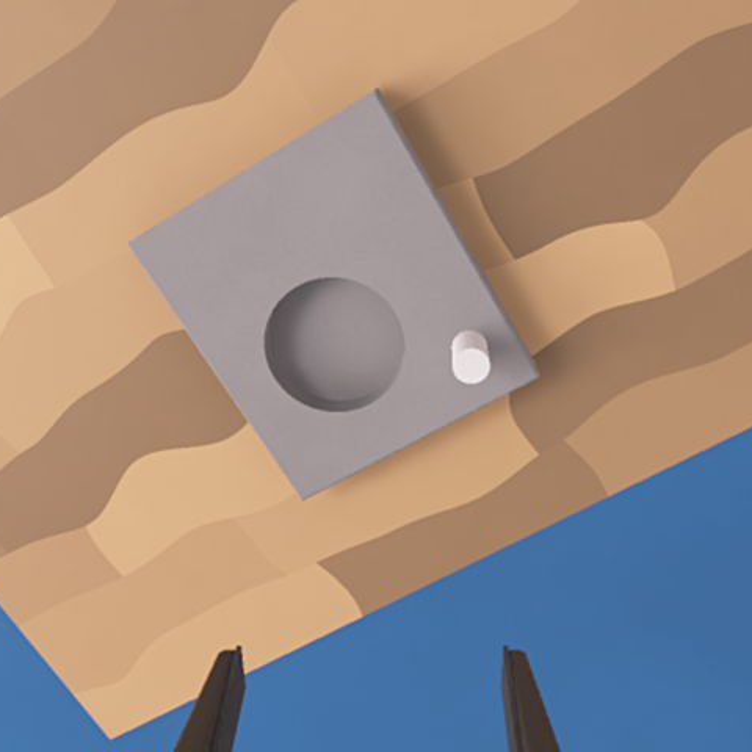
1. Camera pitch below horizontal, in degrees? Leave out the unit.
70
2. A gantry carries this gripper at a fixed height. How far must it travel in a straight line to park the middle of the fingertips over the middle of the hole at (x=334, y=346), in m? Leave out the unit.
0.03
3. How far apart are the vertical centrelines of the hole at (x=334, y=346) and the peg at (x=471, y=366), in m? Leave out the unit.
0.03
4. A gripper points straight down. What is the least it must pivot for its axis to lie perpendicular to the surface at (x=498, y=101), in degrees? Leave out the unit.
0
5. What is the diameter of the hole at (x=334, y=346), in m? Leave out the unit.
0.03
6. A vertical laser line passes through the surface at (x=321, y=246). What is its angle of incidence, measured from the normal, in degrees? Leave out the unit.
0
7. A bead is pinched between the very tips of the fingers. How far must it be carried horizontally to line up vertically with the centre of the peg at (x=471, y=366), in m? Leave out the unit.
0.03
